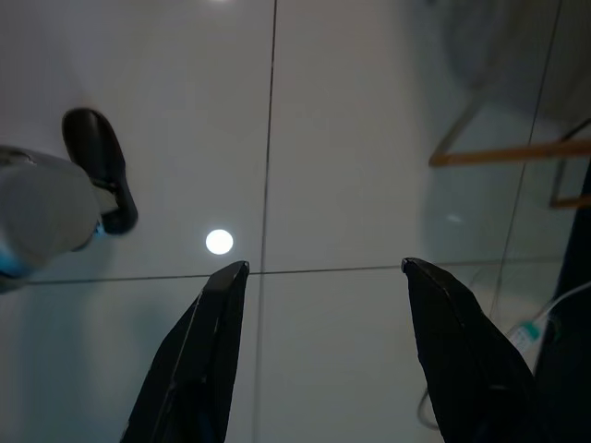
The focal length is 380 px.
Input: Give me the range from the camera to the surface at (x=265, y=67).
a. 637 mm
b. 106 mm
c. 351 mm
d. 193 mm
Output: a
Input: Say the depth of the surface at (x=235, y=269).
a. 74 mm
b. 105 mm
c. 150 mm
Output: b
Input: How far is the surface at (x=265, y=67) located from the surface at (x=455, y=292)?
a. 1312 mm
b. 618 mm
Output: b
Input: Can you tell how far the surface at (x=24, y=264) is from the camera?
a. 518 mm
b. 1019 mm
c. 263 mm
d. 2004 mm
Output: c
